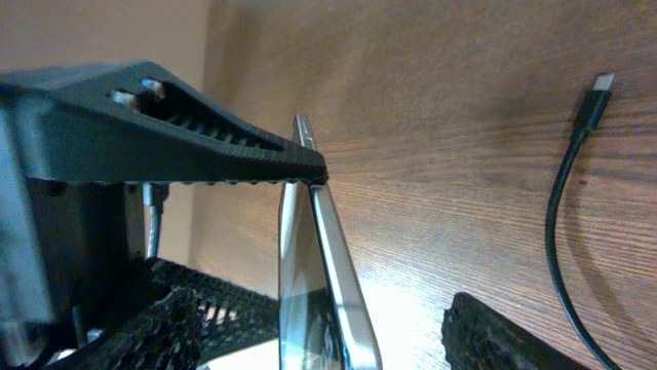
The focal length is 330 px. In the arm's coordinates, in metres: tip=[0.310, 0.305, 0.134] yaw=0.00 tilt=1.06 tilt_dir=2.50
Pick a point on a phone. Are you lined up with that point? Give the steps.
Phone: pixel (326, 340)
Spot straight below the gripper: (324, 306)
Error right in the picture ≈ 0.018 m
Error up in the picture ≈ -0.003 m
Picture right, in the arm's axes = (cos(yaw), sin(yaw)) = (cos(0.00), sin(0.00)) = (1.000, 0.000)
Picture up, in the arm's axes = (-sin(yaw), cos(yaw)) = (0.000, 1.000)
Move = error right × picture right + error up × picture up = 0.018 × (1.000, 0.000) + (-0.003) × (0.000, 1.000) = (0.018, -0.003) m
New position = tip + move = (0.310, 0.305) + (0.018, -0.003) = (0.328, 0.302) m
Distance to move = √(0.018² + (-0.003)²) = 0.018 m
Lined up (within 0.02 m)? 0.018 < 0.02, so yes
